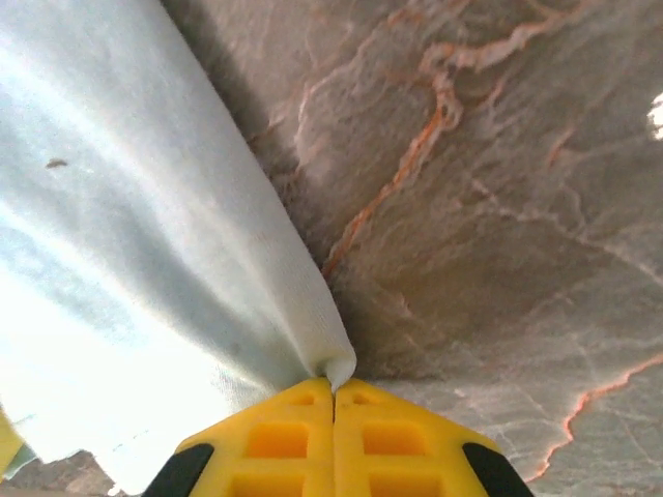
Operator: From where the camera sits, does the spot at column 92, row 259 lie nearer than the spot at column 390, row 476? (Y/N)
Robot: N.
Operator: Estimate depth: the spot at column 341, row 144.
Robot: In camera coordinates, the spot at column 341, row 144 has a depth of 2.5 inches.
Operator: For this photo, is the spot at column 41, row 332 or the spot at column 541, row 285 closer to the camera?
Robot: Comparing how far the spot at column 41, row 332 and the spot at column 541, row 285 are from the camera, the nearer is the spot at column 541, row 285.
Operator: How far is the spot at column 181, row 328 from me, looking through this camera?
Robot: The spot at column 181, row 328 has a depth from the camera of 3.7 inches.
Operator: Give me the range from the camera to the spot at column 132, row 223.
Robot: The distance from the camera to the spot at column 132, row 223 is 3.3 inches.
